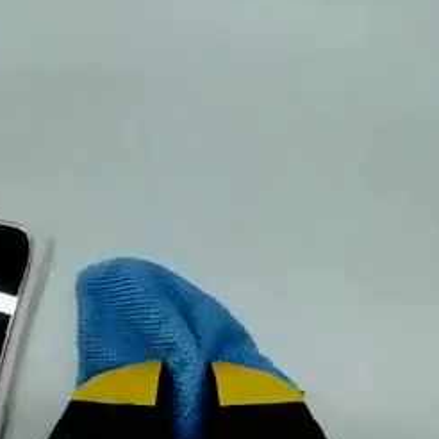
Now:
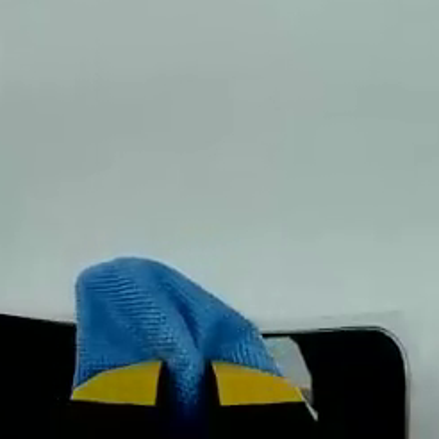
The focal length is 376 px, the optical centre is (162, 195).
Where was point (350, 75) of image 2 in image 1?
[103, 64]
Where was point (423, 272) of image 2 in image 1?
[73, 196]
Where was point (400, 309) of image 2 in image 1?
[40, 217]
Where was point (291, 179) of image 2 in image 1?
[15, 127]
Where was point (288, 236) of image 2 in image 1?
out of view
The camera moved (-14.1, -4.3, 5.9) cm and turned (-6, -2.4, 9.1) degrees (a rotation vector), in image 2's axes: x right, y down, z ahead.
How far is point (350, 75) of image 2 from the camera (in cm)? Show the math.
In image 1: (103, 64)
Lens distortion: too large to triangulate
Depth ≈ 16.9 cm
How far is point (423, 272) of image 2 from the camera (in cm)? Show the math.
In image 1: (73, 196)
Lens distortion: too large to triangulate
Depth ≈ 12.1 cm
